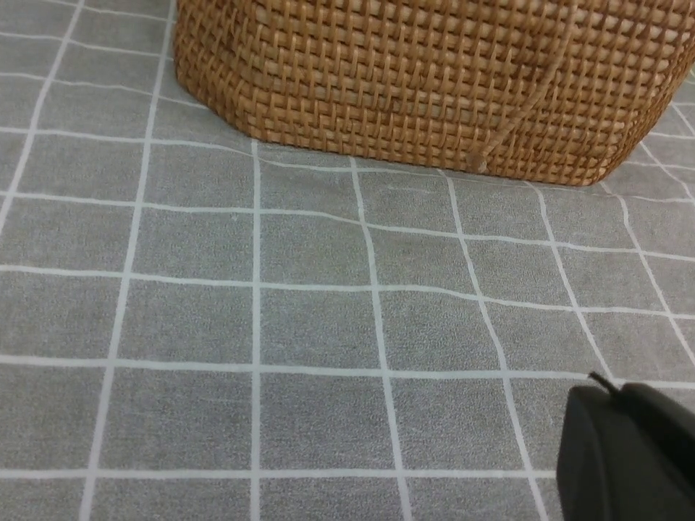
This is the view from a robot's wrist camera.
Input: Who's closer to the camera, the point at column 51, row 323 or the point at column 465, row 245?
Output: the point at column 51, row 323
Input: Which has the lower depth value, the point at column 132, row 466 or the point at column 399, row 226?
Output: the point at column 132, row 466
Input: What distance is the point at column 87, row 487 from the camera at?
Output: 191 millimetres
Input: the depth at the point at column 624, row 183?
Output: 401 millimetres
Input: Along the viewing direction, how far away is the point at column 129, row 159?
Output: 297 millimetres
